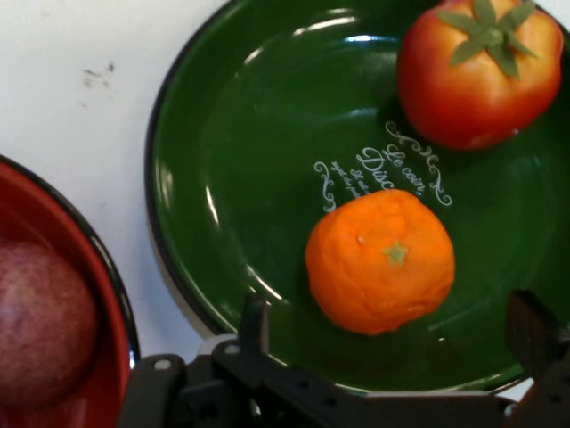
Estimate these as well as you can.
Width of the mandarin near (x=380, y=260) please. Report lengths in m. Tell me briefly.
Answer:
The estimated width of the mandarin near (x=380, y=260) is 0.062 meters.
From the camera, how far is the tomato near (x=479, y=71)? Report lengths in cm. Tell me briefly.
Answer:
In this image, the depth of the tomato near (x=479, y=71) is roughly 23.0 centimeters.
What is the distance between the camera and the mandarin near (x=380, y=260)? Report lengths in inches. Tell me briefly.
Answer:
The depth of the mandarin near (x=380, y=260) is 8.3 inches.
